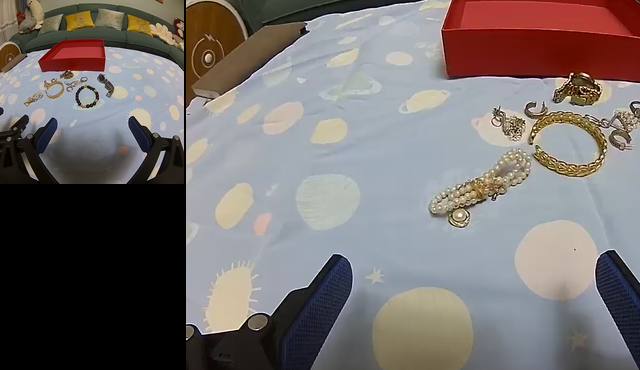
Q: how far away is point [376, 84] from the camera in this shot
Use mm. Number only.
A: 291
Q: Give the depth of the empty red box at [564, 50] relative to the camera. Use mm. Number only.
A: 220
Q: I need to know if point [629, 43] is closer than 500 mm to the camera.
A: Yes
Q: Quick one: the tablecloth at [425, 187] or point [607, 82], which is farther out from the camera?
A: point [607, 82]
